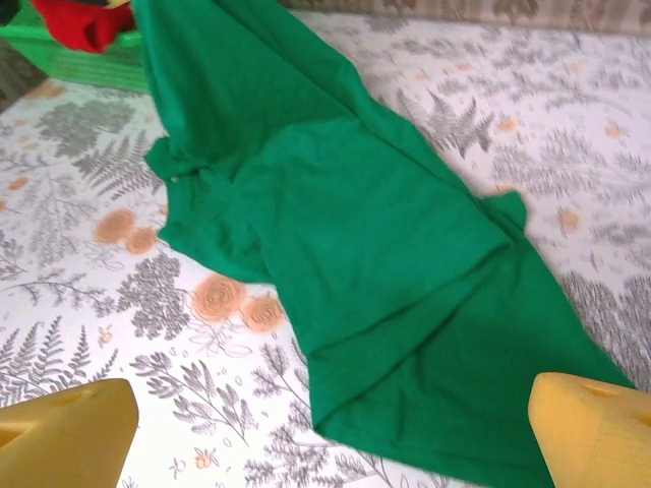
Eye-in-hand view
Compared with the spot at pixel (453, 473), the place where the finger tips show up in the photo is higher.
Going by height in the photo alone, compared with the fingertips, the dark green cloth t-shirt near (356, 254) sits higher.
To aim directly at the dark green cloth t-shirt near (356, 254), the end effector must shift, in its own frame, down.
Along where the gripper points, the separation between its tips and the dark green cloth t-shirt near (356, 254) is 17.0 centimeters.
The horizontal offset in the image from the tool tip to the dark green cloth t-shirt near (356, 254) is 1.9 centimeters right.
